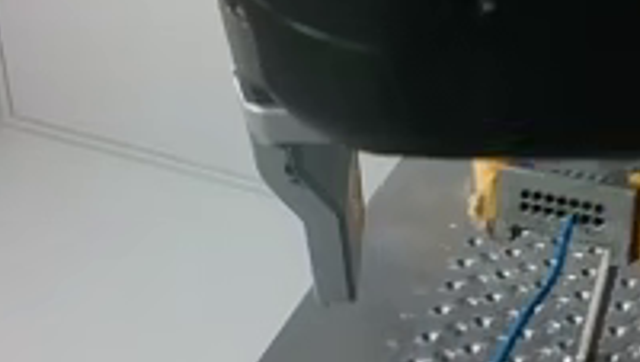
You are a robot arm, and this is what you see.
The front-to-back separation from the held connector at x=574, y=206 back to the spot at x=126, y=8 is 1.4 meters.
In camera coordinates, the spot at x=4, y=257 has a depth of 1.6 meters.
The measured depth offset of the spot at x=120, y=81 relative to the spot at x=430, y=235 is 1.2 meters.
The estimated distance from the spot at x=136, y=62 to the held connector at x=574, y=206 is 1.5 meters.
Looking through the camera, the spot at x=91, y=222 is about 1.7 meters away.
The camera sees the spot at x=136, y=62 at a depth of 1.7 meters.
